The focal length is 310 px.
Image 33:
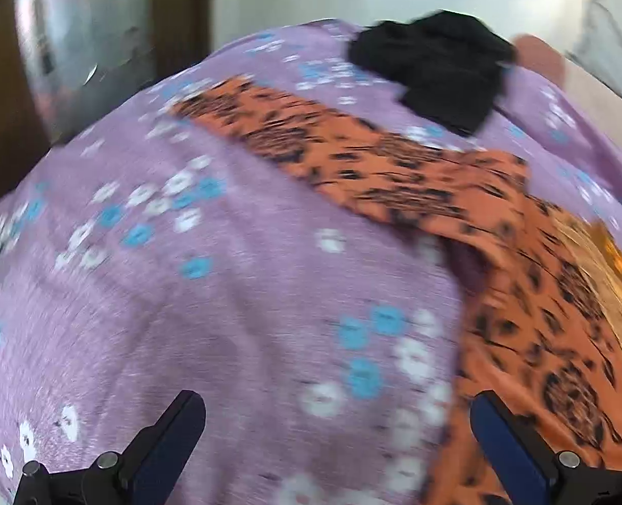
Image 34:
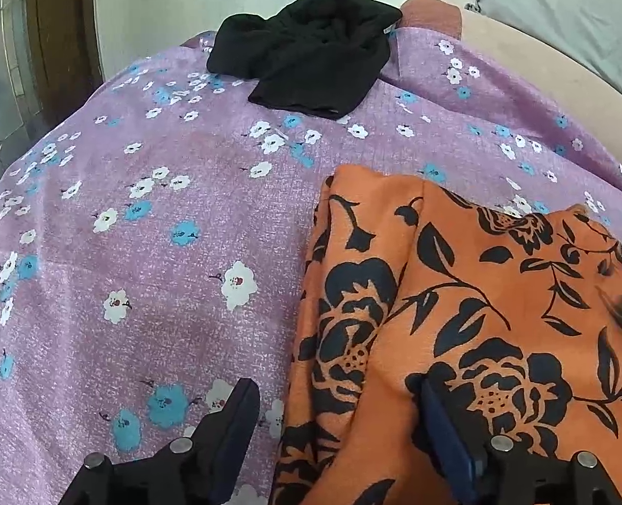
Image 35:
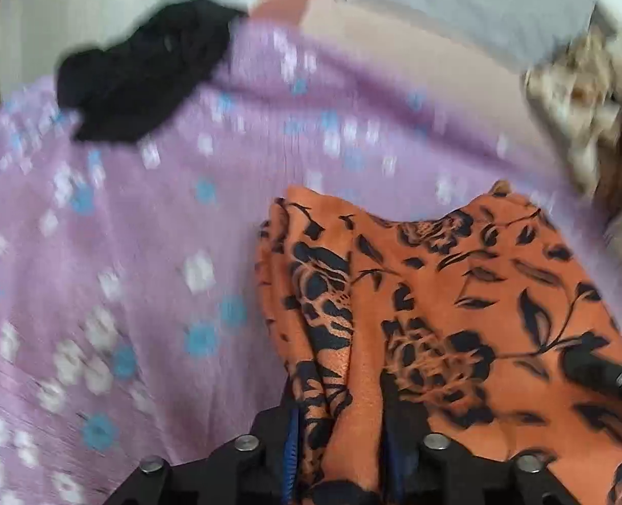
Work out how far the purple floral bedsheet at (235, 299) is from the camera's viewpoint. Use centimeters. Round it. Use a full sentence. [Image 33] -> The image puts the purple floral bedsheet at (235, 299) at a depth of 18 cm.
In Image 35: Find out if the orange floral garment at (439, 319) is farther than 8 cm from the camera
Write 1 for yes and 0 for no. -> 1
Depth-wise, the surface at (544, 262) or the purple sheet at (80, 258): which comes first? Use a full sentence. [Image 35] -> Out of the surface at (544, 262) and the purple sheet at (80, 258), closest to the camera is the surface at (544, 262).
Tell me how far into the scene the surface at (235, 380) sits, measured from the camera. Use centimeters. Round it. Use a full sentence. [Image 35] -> The camera sees the surface at (235, 380) at a depth of 17 cm.
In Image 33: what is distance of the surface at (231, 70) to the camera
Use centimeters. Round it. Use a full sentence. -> The camera is separated from the surface at (231, 70) by 45 cm.
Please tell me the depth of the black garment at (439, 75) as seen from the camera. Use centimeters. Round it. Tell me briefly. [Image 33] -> The depth of the black garment at (439, 75) is 39 cm.
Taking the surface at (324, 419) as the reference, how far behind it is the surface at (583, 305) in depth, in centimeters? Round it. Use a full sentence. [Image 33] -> Along the optical axis, the surface at (583, 305) lies beyond the surface at (324, 419) by 7 cm.
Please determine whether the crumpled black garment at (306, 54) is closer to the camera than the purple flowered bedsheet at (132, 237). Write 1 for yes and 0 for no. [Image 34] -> 0
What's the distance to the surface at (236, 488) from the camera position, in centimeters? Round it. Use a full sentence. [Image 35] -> Relative to the camera, the surface at (236, 488) sits at a depth of 6 cm.
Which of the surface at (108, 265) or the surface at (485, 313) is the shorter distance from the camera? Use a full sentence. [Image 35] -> Comparing the surface at (108, 265) with the surface at (485, 313), the nearer to the camera is the surface at (485, 313).
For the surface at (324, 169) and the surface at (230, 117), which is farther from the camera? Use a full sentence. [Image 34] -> Of the surface at (324, 169) and the surface at (230, 117), the camera is farther from the surface at (230, 117).
